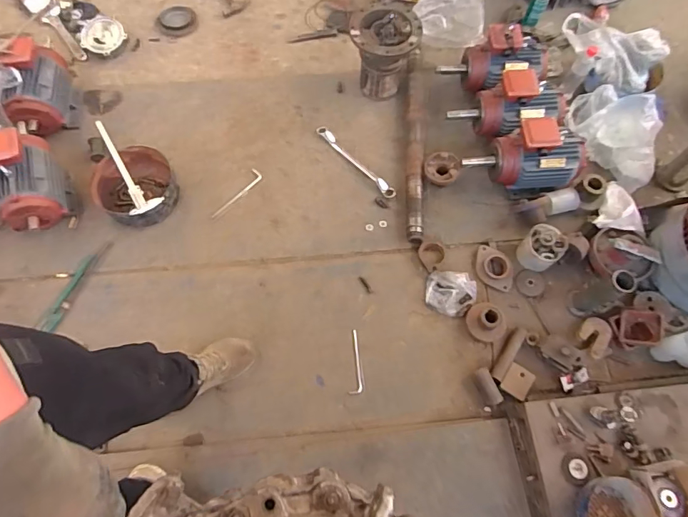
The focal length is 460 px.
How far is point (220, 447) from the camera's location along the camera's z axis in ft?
4.051

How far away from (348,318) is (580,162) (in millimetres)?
876

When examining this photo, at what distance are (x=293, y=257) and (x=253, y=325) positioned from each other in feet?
0.797

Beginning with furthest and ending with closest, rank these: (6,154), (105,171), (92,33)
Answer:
1. (92,33)
2. (105,171)
3. (6,154)

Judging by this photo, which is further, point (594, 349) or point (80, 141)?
point (80, 141)

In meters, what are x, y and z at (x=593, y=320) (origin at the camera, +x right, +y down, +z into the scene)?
(0.740, 0.183, 1.359)

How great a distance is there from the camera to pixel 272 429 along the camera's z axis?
4.134 feet

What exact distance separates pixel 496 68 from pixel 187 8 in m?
1.212

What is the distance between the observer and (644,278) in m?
1.379

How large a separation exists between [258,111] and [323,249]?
1.922 feet

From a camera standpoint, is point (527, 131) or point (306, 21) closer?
point (527, 131)

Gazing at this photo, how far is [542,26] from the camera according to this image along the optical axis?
190.9cm

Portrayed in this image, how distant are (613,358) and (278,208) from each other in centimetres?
110.6

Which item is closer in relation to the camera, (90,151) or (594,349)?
(594,349)

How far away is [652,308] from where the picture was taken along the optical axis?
1377 millimetres

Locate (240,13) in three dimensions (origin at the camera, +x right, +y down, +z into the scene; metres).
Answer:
(-0.416, -0.986, 1.847)

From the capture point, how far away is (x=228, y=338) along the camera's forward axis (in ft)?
4.258

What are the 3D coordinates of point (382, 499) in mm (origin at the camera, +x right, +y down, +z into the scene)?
(46, 291, 554)

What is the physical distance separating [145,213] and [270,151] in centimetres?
46.4

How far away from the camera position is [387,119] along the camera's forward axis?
1648mm

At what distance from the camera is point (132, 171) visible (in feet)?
4.873

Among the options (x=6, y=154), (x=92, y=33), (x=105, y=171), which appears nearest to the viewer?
(x=6, y=154)

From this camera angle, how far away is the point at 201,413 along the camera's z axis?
4.203ft
